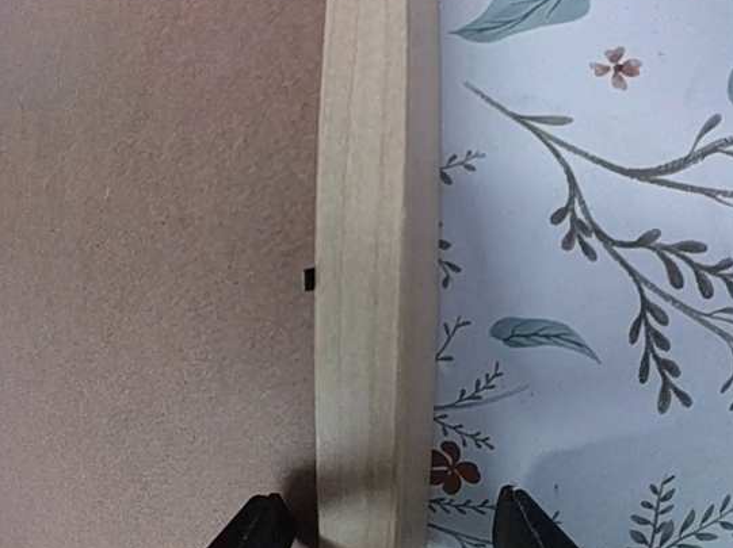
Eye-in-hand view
* **point 198,518 camera depth:** 127 millimeters
* **point 469,260 depth estimate:** 101 millimeters
* **Euclidean distance point 469,260 to point 198,518:** 115 millimeters
* **sensor-to-point 691,15 distance:** 78 millimeters
* **point 636,275 distance from point 155,140:** 135 millimeters
* **distance camera to point 636,275:** 87 millimeters
